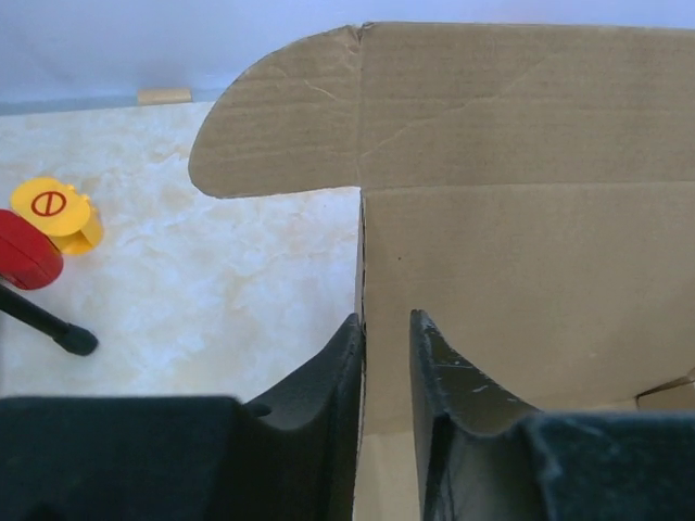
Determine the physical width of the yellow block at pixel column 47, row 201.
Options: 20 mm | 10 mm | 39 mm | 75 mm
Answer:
39 mm
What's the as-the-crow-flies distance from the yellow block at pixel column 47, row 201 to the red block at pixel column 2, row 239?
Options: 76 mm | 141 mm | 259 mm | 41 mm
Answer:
41 mm
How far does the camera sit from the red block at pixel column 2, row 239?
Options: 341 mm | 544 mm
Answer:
341 mm
